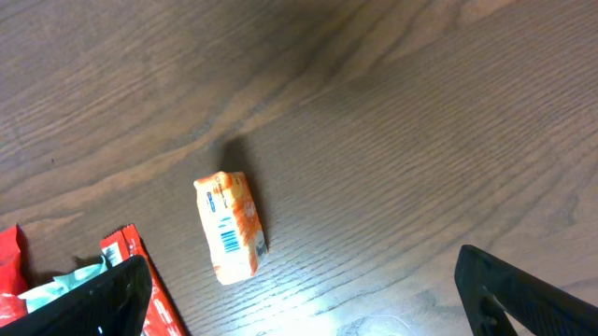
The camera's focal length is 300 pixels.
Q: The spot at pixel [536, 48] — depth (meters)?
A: 0.239 m
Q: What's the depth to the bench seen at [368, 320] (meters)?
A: 0.246 m
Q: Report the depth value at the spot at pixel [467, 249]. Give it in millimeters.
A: 90 mm
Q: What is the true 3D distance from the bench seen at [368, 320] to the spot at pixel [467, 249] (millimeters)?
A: 186 mm
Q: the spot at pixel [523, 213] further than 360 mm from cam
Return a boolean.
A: false
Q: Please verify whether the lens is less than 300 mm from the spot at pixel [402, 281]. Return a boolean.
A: true
